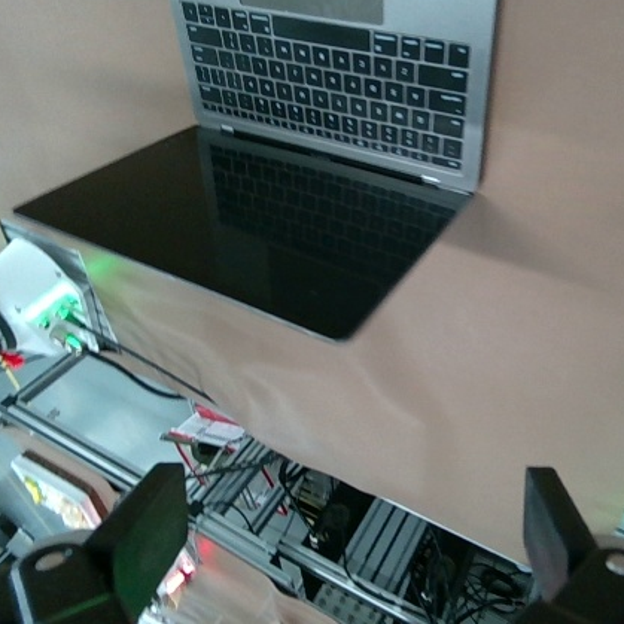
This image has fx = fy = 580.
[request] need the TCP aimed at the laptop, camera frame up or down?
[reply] Looks like up.
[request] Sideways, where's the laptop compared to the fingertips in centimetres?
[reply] 3.4 cm left or so.
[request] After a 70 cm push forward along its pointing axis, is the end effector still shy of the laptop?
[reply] no
